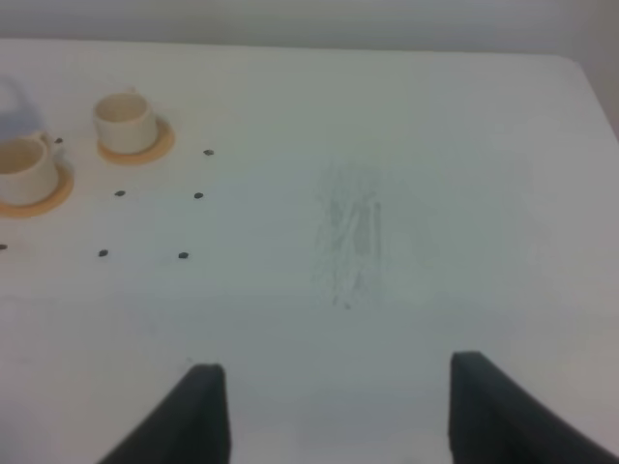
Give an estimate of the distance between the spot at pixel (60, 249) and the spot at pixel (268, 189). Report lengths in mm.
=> Roughly 179mm.
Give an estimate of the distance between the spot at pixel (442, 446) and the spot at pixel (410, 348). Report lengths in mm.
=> Roughly 70mm.
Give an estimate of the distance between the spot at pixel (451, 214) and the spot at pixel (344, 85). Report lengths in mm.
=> Roughly 216mm.
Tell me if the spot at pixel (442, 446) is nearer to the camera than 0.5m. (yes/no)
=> Yes.
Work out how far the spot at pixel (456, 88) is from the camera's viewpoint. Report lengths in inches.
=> Roughly 24.8in.
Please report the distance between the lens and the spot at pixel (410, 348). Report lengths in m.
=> Roughly 0.407m.
